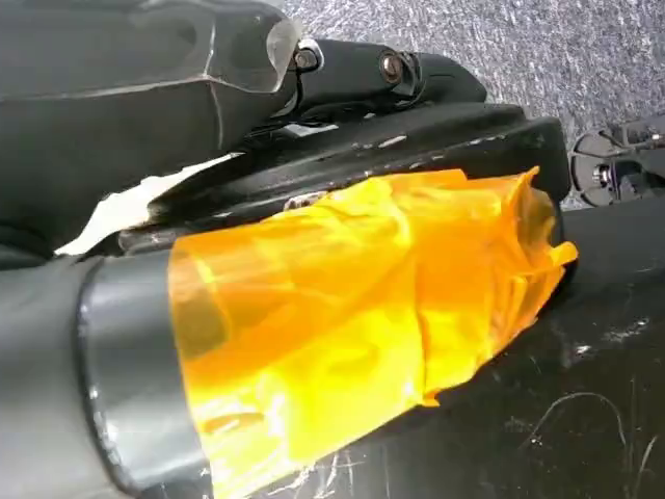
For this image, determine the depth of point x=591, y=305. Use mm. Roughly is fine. 104 mm
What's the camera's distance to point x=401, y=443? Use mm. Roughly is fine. 92 mm
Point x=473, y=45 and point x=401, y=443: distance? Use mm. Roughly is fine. 779 mm
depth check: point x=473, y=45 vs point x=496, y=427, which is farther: point x=473, y=45
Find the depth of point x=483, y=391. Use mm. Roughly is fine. 95 mm
